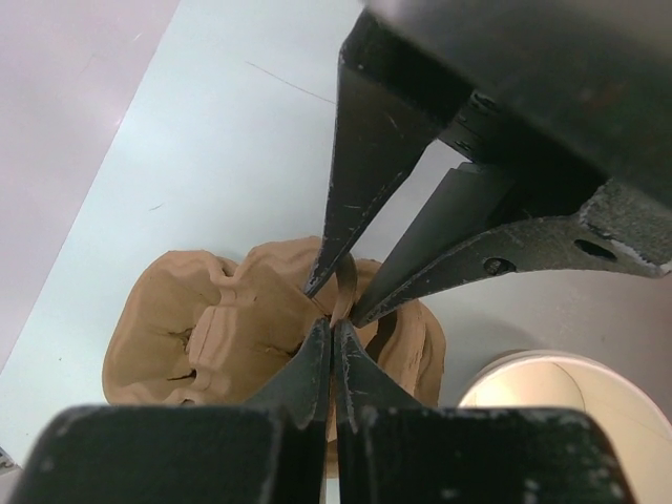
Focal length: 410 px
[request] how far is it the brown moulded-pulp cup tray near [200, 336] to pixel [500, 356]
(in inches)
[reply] 7.4
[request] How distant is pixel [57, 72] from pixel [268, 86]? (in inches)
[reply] 6.2
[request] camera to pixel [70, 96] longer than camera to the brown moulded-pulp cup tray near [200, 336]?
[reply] yes
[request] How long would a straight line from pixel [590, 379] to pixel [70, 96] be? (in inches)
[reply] 16.0
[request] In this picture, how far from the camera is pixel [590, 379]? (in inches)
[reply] 7.7
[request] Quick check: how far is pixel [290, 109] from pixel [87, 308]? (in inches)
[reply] 10.0
